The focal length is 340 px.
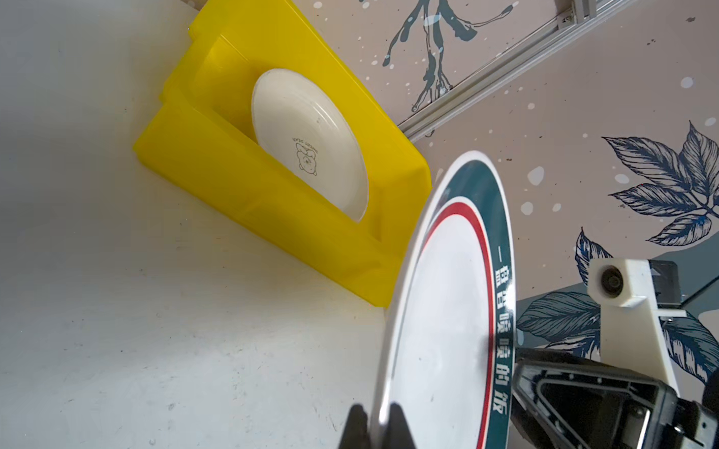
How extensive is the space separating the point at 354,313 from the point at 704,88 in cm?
62.5

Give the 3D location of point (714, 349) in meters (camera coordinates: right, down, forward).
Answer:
(0.523, 0.172, 0.482)

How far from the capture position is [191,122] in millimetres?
249

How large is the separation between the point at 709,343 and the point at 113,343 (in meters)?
0.734

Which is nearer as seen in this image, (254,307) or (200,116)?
(200,116)

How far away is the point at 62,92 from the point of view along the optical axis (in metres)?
0.276

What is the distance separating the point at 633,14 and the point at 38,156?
0.829m

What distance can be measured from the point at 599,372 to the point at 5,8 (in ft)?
1.542

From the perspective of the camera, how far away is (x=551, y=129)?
641mm

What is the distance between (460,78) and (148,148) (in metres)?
0.631

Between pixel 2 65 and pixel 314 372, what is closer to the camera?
pixel 2 65

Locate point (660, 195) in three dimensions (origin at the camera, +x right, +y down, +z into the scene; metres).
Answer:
(0.485, -0.044, 0.531)

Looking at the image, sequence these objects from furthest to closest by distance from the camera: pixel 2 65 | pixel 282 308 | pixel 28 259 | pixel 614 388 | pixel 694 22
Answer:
1. pixel 694 22
2. pixel 282 308
3. pixel 2 65
4. pixel 28 259
5. pixel 614 388

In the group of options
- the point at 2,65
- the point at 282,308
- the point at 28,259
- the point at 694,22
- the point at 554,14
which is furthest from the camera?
the point at 554,14

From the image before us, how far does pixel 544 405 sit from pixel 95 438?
270 mm

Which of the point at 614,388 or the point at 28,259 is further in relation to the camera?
the point at 28,259

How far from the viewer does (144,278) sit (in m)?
0.272

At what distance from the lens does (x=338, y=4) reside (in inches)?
19.86

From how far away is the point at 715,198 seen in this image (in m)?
0.490

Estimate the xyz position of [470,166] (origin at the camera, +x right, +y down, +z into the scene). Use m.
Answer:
(0.049, -0.024, 0.148)

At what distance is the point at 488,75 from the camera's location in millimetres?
708

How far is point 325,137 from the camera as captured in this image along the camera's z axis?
18.77 inches

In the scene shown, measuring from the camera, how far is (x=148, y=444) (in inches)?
9.27
